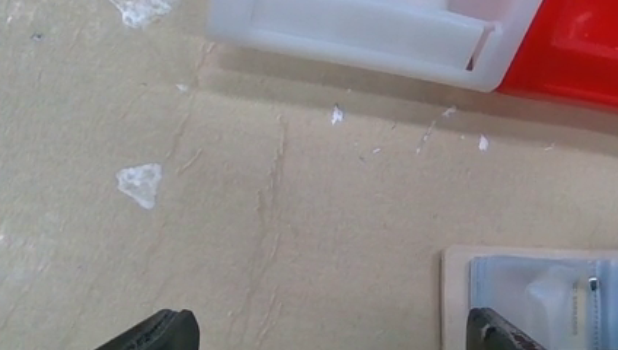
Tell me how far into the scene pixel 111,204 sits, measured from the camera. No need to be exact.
The depth of pixel 111,204 is 24 cm.
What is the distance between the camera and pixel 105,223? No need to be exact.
The camera sees pixel 105,223 at a depth of 24 cm.
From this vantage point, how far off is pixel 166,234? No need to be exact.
By my estimate, pixel 166,234 is 24 cm from the camera.
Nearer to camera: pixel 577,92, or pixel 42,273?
Of pixel 42,273 and pixel 577,92, the one nearer the lens is pixel 42,273.
